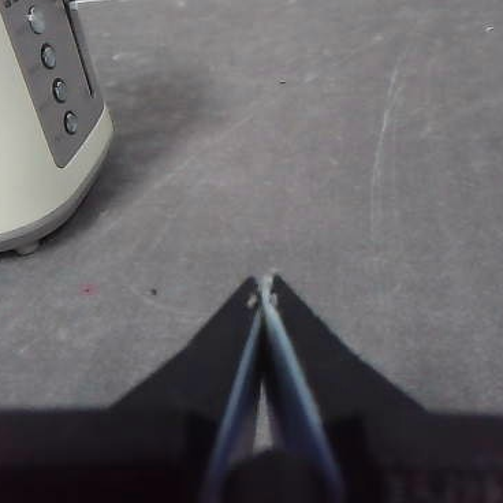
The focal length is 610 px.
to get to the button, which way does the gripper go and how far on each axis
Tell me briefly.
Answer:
You'd move 12.2 centimetres left, 2.8 centimetres up and 23.4 centimetres forward.
